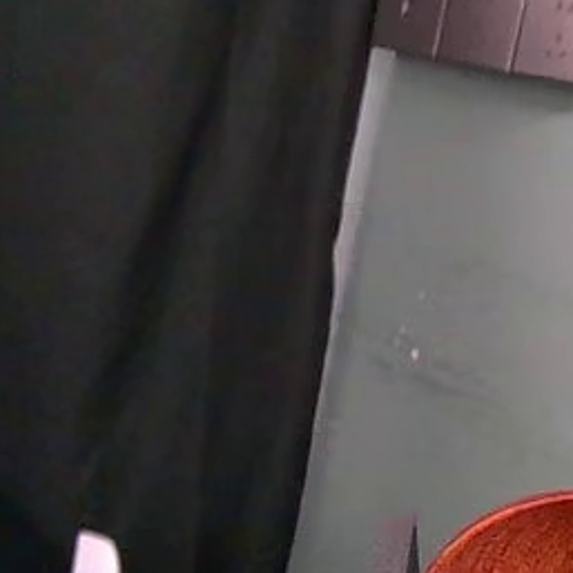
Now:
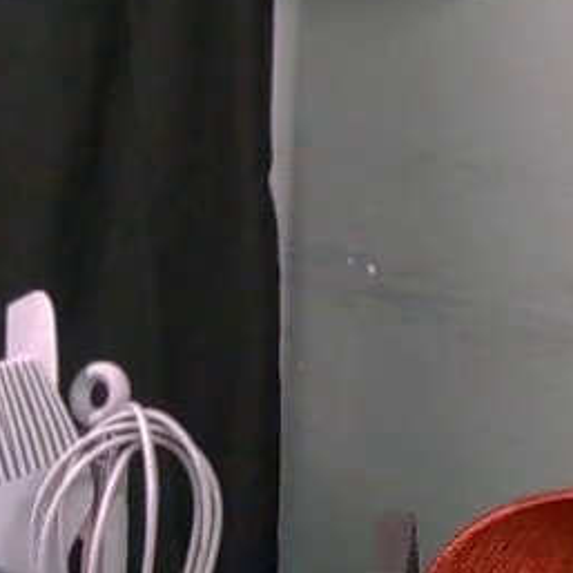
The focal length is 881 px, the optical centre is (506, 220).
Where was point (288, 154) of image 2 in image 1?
[356, 225]
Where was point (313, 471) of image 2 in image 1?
[328, 525]
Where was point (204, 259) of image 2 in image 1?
[261, 314]
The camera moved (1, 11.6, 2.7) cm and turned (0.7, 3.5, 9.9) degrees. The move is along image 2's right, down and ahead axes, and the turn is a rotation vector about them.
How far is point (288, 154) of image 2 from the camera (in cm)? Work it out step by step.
Same point in image 1: (356, 225)
Lens distortion: small
With the camera's turn undone = (356, 225) rotated by (-0.7, -3.5, -9.9) degrees = (304, 267)
Disparity in y = 267 - 154 = 113 px
Pixels from centre = 267 - 220 = 47 px
Depth = (focal length * move down - pixels from centre * move ahead) / disparity = (881 * 11.6 - 47 * 2.7) / 113 = (10219.6 - 126.9) / 113 = 10092.7 / 113 = 89.3 cm
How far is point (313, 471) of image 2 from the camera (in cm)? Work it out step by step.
Same point in image 1: (328, 525)
Lens distortion: small
With the camera's turn undone = (328, 525) rotated by (-0.7, -3.5, -9.9) degrees = (328, 572)
Disparity in y = 572 - 471 = 101 px
Pixels from centre = 572 - 220 = 352 px
Depth = (focal length * move down - pixels from centre * move ahead) / disparity = (881 * 11.6 - 352 * 2.7) / 101 = (10219.6 - 950.4) / 101 = 9269.2 / 101 = 91.8 cm
